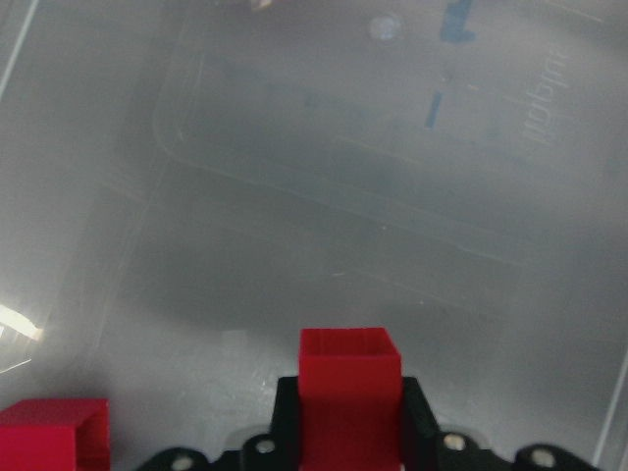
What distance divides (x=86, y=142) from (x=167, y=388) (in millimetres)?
114

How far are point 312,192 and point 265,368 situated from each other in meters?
0.081

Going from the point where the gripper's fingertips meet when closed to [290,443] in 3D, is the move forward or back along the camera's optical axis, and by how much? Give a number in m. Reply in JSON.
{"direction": "back", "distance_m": 0.039}

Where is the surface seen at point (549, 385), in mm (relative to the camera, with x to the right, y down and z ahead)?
(106, 68, 206)

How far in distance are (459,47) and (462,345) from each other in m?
0.137

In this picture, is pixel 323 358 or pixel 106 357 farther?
pixel 106 357

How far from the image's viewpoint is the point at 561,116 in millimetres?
211

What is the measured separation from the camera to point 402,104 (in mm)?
208

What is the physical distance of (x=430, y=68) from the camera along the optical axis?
20.9 cm

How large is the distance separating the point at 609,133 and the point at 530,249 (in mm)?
67

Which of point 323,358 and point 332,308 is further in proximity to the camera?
point 332,308

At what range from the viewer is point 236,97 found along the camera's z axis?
0.669 feet

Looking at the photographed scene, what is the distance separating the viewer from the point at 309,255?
0.666 ft

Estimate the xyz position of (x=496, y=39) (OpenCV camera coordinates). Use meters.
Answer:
(0.083, -0.091, 0.211)

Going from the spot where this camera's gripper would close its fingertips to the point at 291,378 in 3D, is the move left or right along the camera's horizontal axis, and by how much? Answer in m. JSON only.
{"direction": "left", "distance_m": 0.021}

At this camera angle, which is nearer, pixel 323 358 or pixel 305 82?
pixel 323 358

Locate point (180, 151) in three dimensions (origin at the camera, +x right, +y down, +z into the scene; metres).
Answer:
(-0.061, -0.037, 0.202)

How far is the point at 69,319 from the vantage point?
19.7cm

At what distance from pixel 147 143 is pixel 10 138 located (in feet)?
0.196

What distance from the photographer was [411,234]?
206 millimetres

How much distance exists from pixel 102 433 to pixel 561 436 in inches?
7.85

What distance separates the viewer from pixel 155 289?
19.9 cm

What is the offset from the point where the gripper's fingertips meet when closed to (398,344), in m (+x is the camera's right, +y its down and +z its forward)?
(0.024, -0.009, 0.043)

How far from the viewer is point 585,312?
0.208 metres

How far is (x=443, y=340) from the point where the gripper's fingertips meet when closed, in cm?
6.4
